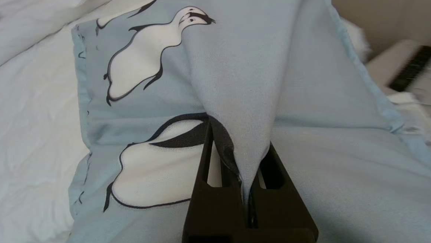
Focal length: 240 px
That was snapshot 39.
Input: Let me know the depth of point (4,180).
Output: 74.7 centimeters.
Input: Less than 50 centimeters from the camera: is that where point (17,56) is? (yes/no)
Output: No.
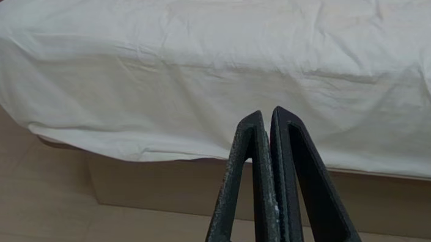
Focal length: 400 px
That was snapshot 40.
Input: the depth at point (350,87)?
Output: 75.2 centimeters.
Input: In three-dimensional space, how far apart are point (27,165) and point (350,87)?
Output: 100.3 centimeters.
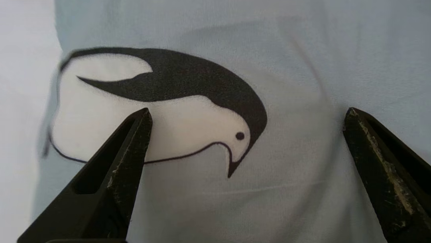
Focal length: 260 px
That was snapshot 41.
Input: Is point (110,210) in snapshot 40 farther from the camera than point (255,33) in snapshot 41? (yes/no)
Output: Yes.
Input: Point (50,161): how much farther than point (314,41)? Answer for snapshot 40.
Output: 50.1 centimeters.
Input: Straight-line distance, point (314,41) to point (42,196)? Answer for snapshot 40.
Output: 87.6 centimeters.
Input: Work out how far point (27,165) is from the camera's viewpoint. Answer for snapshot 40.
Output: 125.9 centimeters.
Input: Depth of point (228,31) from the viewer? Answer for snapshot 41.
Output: 20.5 centimeters.
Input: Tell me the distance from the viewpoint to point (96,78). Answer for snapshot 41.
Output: 19.9 centimeters.
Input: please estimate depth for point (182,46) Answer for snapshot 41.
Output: 20.6 centimeters.
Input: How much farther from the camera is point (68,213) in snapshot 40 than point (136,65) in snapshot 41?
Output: 91.7 centimeters.
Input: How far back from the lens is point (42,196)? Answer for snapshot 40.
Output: 116.6 centimeters.
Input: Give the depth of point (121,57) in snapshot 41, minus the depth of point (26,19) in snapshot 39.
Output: -95.2 centimeters.
